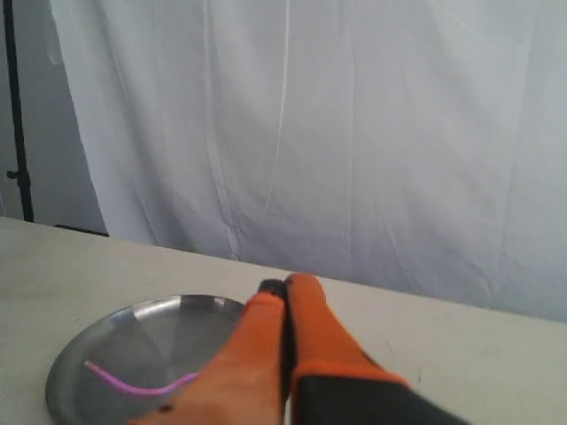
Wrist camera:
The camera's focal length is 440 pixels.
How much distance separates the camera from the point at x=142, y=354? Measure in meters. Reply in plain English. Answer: The distance from the camera to the point at x=142, y=354 is 0.536 meters.
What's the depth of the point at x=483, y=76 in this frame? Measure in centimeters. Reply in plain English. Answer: The point at x=483, y=76 sits 60.0 centimeters from the camera.
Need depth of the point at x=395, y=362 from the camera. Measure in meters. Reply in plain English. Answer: The distance from the camera to the point at x=395, y=362 is 0.508 meters.
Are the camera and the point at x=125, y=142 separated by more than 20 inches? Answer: Yes
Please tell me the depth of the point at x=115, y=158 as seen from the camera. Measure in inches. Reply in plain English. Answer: The point at x=115, y=158 sits 37.3 inches from the camera.
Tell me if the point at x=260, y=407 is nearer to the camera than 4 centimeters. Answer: No
